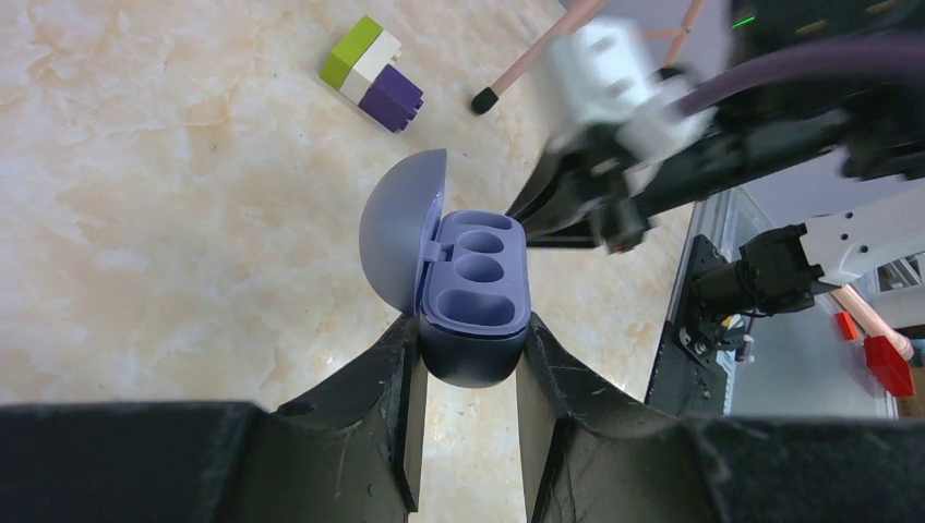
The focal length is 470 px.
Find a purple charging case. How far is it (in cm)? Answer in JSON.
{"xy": [444, 266], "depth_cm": 11.9}
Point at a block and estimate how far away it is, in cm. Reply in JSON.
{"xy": [380, 55], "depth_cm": 39.9}
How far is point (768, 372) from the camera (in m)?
0.646
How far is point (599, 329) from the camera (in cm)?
48.4
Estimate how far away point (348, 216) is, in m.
0.365
